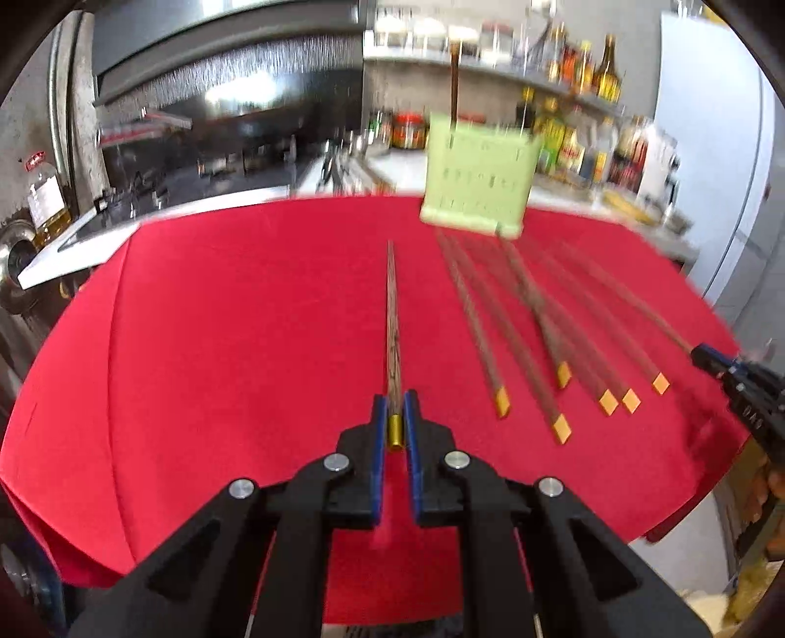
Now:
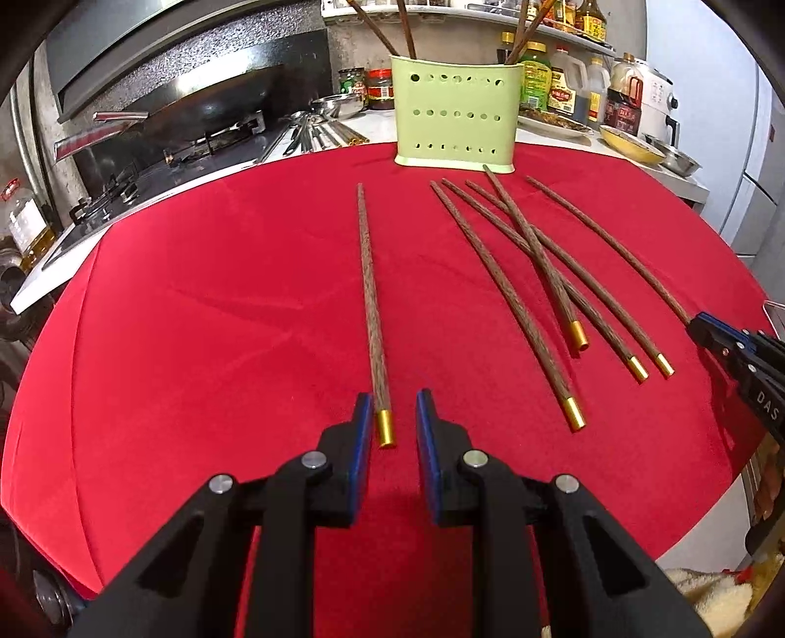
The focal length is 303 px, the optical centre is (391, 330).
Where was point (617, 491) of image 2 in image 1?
[588, 488]
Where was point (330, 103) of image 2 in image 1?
[359, 141]
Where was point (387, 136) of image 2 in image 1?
[410, 181]
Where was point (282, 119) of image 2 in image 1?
[311, 146]
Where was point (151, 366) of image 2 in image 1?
[201, 363]
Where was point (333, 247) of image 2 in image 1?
[371, 285]
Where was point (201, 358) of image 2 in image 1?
[255, 363]
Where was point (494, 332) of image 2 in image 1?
[498, 365]
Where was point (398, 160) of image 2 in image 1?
[423, 213]
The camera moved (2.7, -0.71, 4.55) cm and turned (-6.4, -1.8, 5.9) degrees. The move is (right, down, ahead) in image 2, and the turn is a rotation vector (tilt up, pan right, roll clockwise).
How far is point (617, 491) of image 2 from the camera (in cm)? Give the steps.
Same point in image 1: (588, 488)
Lens distortion: too large to triangulate
Depth ≈ 9.6 cm
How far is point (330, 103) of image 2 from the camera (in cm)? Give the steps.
Same point in image 1: (359, 141)
Lens distortion: too large to triangulate
Depth ≈ 51.9 cm
